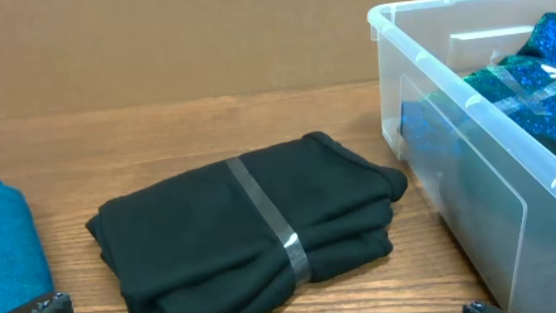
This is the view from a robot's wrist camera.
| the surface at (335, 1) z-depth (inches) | 22 |
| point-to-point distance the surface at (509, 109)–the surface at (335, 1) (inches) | 11 |
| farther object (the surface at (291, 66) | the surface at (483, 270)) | surface at (291, 66) |
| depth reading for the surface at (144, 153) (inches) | 19 |
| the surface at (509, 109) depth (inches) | 14 |
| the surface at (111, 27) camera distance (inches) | 22 |
